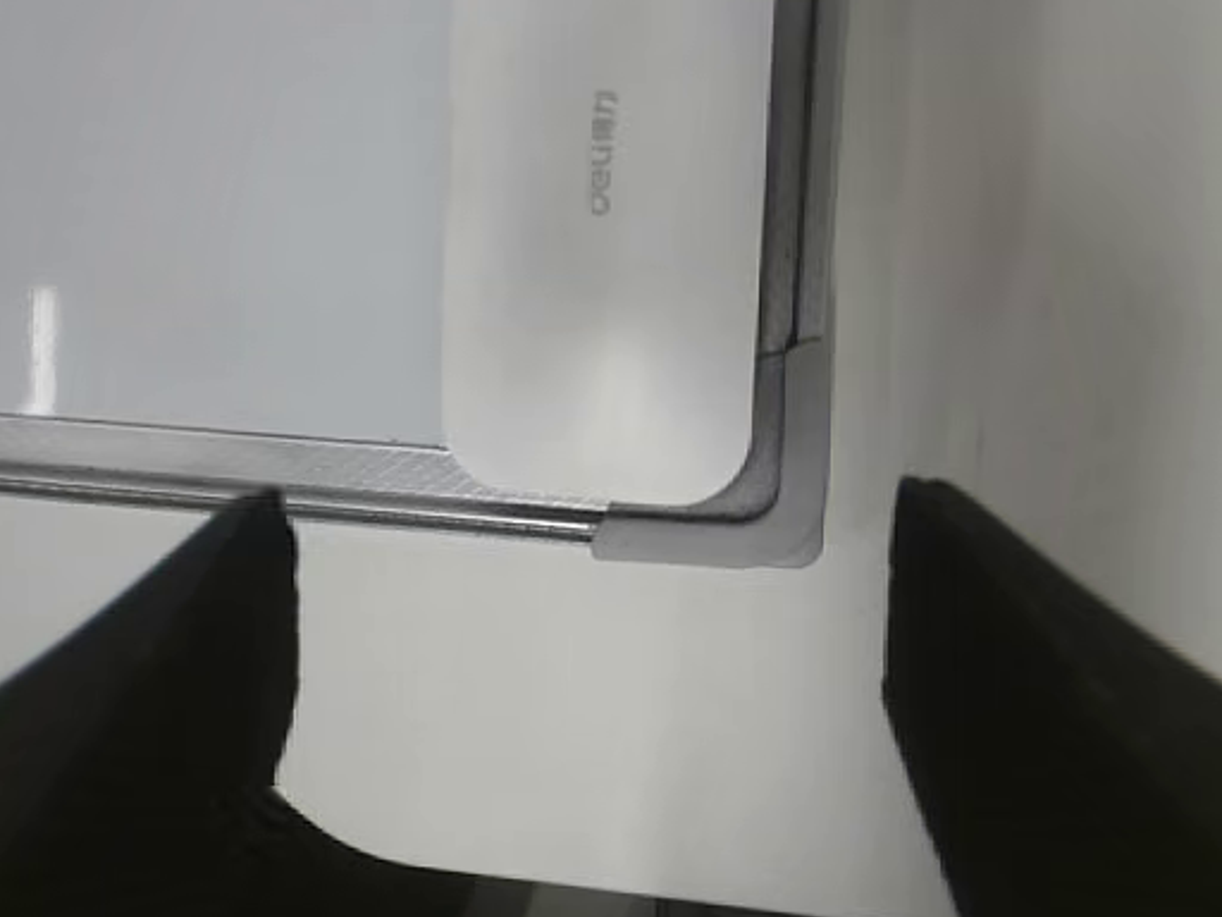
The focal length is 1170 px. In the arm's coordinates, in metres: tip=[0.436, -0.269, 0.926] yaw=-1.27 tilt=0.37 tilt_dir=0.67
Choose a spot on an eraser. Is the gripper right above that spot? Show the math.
Eraser: pixel (612, 158)
Spot straight below the gripper: (654, 406)
Offset right in the image ≈ -0.008 m
Offset up in the image ≈ 0.049 m
Image right, in the arm's axes = (cos(yaw), sin(yaw)) = (cos(-1.27), sin(-1.27)) = (0.296, -0.955)
Image up, in the arm's axes = (-sin(yaw), cos(yaw)) = (0.955, 0.296)
Move = offset right × image right + offset up × image up = -0.008 × (0.296, -0.955) + 0.049 × (0.955, 0.296) = (0.044, 0.022) m
Target = tip + move = (0.436, -0.269) + (0.044, 0.022) = (0.480, -0.247) m
Distance to move = √(0.044² + 0.022²) = 0.049 m
Lined up (within 0.02 m)? 0.049 ≥ 0.02, so no
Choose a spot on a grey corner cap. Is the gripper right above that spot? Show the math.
Grey corner cap: pixel (784, 488)
Spot straight below the gripper: (654, 406)
Offset right in the image ≈ 0.026 m
Offset up in the image ≈ -0.018 m
Image right, in the arm's axes = (cos(yaw), sin(yaw)) = (cos(-1.27), sin(-1.27)) = (0.296, -0.955)
Image up, in the arm's axes = (-sin(yaw), cos(yaw)) = (0.955, 0.296)
Move = offset right × image right + offset up × image up = 0.026 × (0.296, -0.955) + (-0.018) × (0.955, 0.296) = (-0.009, -0.030) m
Target = tip + move = (0.436, -0.269) + (-0.009, -0.030) = (0.427, -0.299) m
Distance to move = √((-0.009)² + (-0.030)²) = 0.031 m
Lined up (within 0.02 m)? 0.031 ≥ 0.02, so no
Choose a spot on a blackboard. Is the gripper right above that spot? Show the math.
Blackboard: pixel (139, 103)
Spot straight below the gripper: (654, 406)
Offset right in the image ≈ -0.117 m
Offset up in the image ≈ 0.064 m
Image right, in the arm's axes = (cos(yaw), sin(yaw)) = (cos(-1.27), sin(-1.27)) = (0.296, -0.955)
Image up, in the arm's axes = (-sin(yaw), cos(yaw)) = (0.955, 0.296)
Move = offset right × image right + offset up × image up = -0.117 × (0.296, -0.955) + 0.064 × (0.955, 0.296) = (0.026, 0.131) m
Target = tip + move = (0.436, -0.269) + (0.026, 0.131) = (0.462, -0.138) m
Distance to move = √(0.026² + 0.131²) = 0.134 m
Lined up (within 0.02 m)? 0.134 ≥ 0.02, so no
